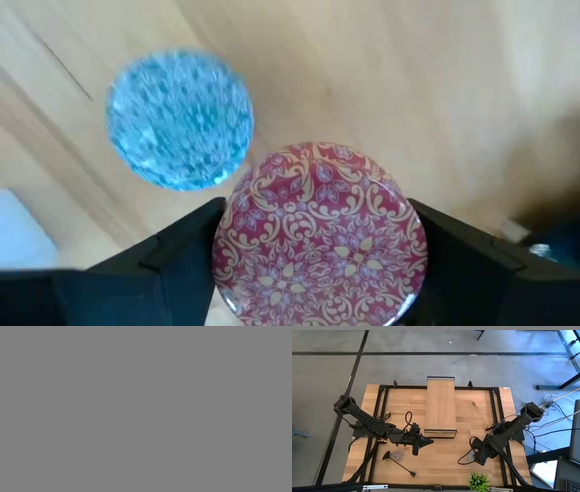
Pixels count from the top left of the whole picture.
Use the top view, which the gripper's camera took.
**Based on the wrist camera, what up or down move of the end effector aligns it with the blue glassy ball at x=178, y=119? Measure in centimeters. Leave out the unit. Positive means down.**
-2.9

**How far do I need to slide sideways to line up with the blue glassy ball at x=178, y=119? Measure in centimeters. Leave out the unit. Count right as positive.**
-5.6

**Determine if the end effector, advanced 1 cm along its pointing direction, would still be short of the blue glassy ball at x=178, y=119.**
Yep.

